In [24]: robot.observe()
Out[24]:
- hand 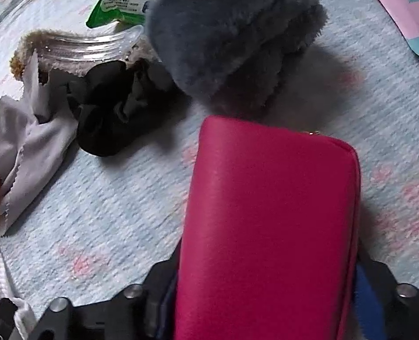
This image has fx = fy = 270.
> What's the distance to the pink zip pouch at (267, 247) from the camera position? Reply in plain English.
Looks like 79 millimetres.
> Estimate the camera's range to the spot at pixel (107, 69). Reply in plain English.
The camera is 144 millimetres from the spot at pixel (107, 69).
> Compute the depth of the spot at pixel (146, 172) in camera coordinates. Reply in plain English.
Looks like 143 millimetres.
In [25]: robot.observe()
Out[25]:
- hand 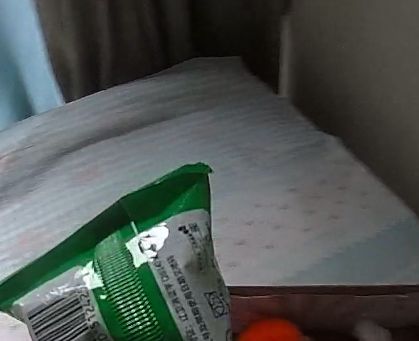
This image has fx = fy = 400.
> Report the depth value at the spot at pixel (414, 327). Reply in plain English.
It's about 423 millimetres away.
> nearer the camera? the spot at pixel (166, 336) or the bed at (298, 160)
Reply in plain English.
Closer: the spot at pixel (166, 336)
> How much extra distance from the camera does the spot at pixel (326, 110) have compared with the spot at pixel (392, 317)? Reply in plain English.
Roughly 471 millimetres farther from the camera.
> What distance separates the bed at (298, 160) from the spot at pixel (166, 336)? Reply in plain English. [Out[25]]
Roughly 606 millimetres.
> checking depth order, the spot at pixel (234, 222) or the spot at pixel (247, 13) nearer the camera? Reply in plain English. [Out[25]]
That's the spot at pixel (234, 222).
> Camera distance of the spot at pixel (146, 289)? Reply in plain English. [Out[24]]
It's roughly 84 millimetres from the lens.
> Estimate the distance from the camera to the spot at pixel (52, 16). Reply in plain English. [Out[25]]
The spot at pixel (52, 16) sits about 710 millimetres away.
